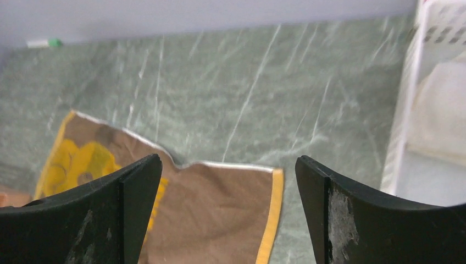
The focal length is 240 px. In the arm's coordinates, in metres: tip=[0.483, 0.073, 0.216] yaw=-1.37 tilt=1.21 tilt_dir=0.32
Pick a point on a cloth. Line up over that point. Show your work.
Cloth: at (437, 119)
Going straight down, the gripper lands at: (279, 188)
Error right in the image: about 0.179 m
Error up in the image: about 0.061 m
Image right, in the arm's axes = (cos(yaw), sin(yaw)) = (cos(-1.37), sin(-1.37)) = (0.199, -0.980)
Image up, in the arm's axes = (-sin(yaw), cos(yaw)) = (0.980, 0.199)
Move = error right * image right + error up * image up = 0.179 * (0.199, -0.980) + 0.061 * (0.980, 0.199) = (0.095, -0.163) m
Goal = tip + move = (0.483, 0.073) + (0.095, -0.163) = (0.578, -0.090) m
Distance to move = sqrt(0.095^2 + (-0.163)^2) = 0.189 m
Lined up to begin with (within 0.02 m)? 0.189 >= 0.02, so no
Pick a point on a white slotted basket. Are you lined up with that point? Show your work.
White slotted basket: at (437, 44)
Going straight down, the gripper lands at: (279, 188)
Error right in the image: about 0.218 m
Error up in the image: about 0.173 m
Image right, in the arm's axes = (cos(yaw), sin(yaw)) = (cos(-1.37), sin(-1.37)) = (0.199, -0.980)
Image up, in the arm's axes = (-sin(yaw), cos(yaw)) = (0.980, 0.199)
Move = error right * image right + error up * image up = 0.218 * (0.199, -0.980) + 0.173 * (0.980, 0.199) = (0.213, -0.179) m
Goal = tip + move = (0.483, 0.073) + (0.213, -0.179) = (0.696, -0.106) m
Distance to move = sqrt(0.213^2 + (-0.179)^2) = 0.278 m
Lined up (within 0.02 m)? 0.278 >= 0.02, so no
